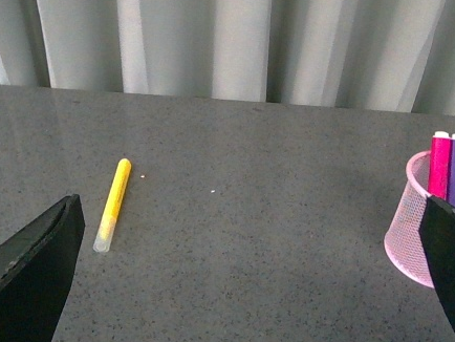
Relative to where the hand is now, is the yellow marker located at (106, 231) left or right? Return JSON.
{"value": "left"}
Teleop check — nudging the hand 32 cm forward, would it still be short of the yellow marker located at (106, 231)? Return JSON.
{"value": false}
